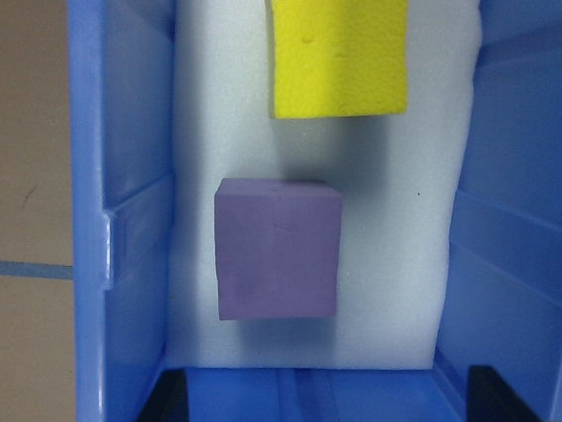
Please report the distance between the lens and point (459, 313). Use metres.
0.266 metres
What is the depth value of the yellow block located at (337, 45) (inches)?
7.7 inches
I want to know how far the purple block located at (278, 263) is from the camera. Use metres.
0.214 metres
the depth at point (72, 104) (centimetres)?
15.6 centimetres
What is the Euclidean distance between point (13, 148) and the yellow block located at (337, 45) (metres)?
0.217 metres
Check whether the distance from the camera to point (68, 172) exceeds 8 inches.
yes
